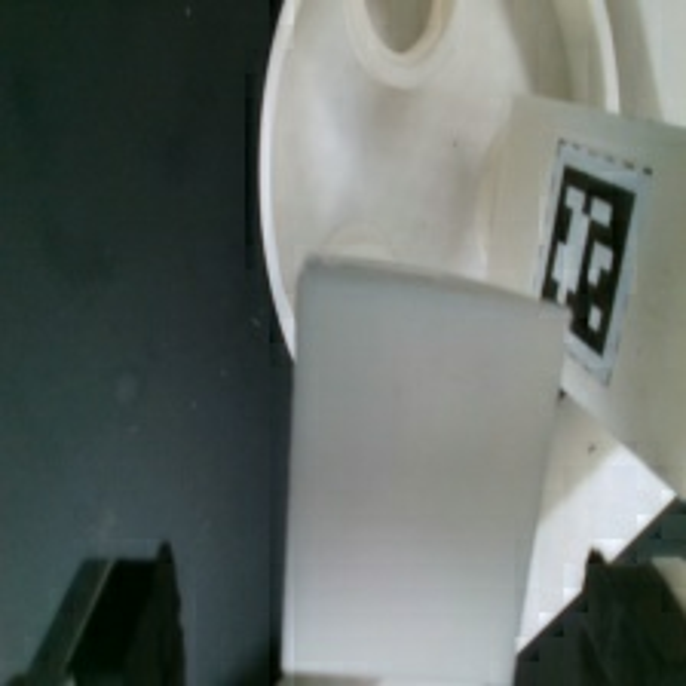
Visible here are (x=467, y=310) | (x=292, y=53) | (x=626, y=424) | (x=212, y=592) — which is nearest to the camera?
(x=467, y=310)

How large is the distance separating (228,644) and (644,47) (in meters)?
0.177

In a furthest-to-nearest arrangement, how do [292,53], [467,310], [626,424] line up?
[292,53] → [626,424] → [467,310]

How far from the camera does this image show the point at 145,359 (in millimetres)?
166

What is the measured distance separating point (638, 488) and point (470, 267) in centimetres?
6.6

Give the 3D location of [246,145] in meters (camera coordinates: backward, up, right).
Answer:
(-0.157, 0.035, -0.033)

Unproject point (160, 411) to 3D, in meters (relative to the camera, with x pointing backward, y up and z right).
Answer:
(-0.169, -0.015, -0.065)

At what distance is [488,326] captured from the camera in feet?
0.229

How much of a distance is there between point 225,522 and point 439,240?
9.6 cm

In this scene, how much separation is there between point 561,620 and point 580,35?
127 mm

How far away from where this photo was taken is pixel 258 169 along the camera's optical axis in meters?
0.158

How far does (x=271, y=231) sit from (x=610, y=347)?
0.296 ft

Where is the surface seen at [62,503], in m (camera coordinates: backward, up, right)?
(-0.172, -0.033, -0.101)

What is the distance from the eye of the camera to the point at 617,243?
0.343 feet

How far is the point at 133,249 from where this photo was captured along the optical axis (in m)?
0.160

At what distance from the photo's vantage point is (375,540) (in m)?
0.074

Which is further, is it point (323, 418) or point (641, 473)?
point (641, 473)

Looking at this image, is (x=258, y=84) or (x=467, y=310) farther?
(x=258, y=84)

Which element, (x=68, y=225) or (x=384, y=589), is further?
(x=68, y=225)

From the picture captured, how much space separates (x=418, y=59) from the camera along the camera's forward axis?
0.147 meters

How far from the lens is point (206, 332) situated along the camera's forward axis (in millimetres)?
166

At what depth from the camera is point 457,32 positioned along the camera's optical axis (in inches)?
5.79

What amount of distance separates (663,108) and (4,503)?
22.3 centimetres
